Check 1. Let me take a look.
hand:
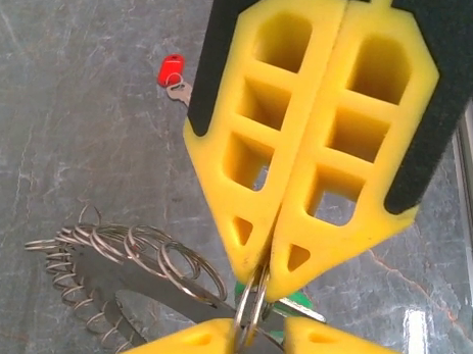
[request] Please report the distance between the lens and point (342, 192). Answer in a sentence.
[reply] From the look of it, point (342, 192) is 3.6 inches from the camera.
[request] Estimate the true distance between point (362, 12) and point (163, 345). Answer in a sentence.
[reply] Point (362, 12) and point (163, 345) are 2.8 inches apart.
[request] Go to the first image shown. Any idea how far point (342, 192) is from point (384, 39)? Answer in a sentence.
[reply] The Euclidean distance from point (342, 192) to point (384, 39) measures 1.4 inches.
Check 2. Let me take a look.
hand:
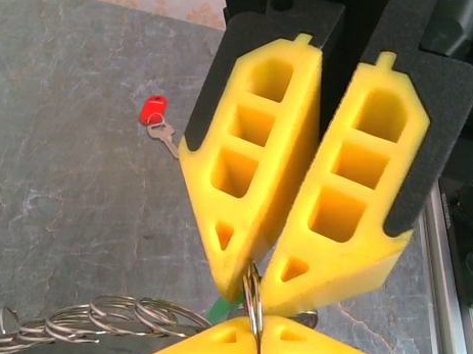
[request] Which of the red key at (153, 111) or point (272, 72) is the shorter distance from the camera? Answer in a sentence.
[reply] For the red key at (153, 111) versus point (272, 72), closer to the camera is point (272, 72).
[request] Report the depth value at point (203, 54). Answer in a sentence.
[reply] In this image, the depth of point (203, 54) is roughly 20.5 inches.
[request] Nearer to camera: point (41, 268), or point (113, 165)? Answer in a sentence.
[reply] Out of point (41, 268) and point (113, 165), closest to the camera is point (41, 268).
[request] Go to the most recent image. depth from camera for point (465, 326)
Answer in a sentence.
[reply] The distance from the camera to point (465, 326) is 11.9 inches.
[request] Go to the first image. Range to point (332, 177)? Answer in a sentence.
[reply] Looking through the camera, point (332, 177) is about 3.3 inches away.
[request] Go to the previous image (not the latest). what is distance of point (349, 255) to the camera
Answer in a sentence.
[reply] The depth of point (349, 255) is 3.2 inches.
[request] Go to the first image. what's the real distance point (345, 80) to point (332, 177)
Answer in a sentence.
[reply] In the real scene, point (345, 80) and point (332, 177) are separated by 0.8 inches, point to point.
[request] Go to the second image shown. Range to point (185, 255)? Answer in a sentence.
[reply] Looking through the camera, point (185, 255) is about 12.4 inches away.
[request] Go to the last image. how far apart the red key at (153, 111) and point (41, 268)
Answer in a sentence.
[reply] The vector from the red key at (153, 111) to point (41, 268) has a length of 7.7 inches.
